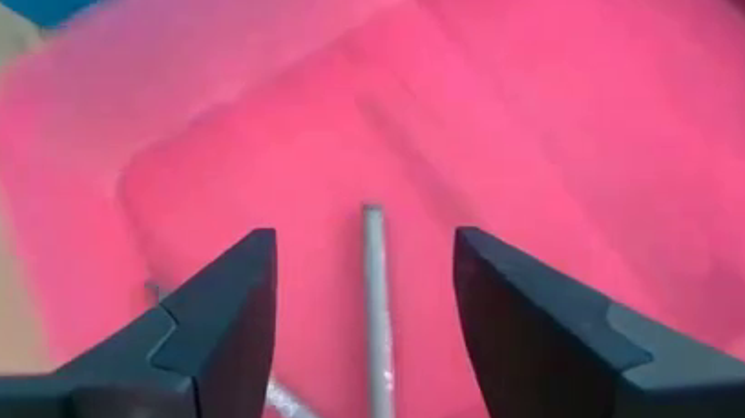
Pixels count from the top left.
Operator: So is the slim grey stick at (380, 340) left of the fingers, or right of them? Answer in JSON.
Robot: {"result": "right"}
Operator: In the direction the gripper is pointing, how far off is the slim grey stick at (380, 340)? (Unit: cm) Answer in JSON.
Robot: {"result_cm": 6.2}
